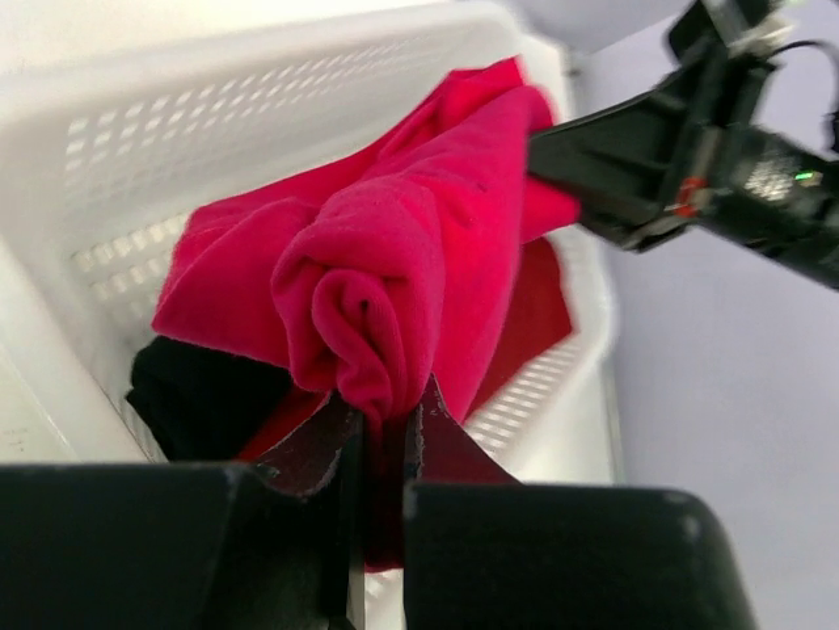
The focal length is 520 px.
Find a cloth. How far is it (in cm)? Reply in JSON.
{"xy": [202, 399], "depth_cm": 22.8}
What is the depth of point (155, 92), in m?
0.185
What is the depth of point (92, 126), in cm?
17.8
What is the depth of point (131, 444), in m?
0.184
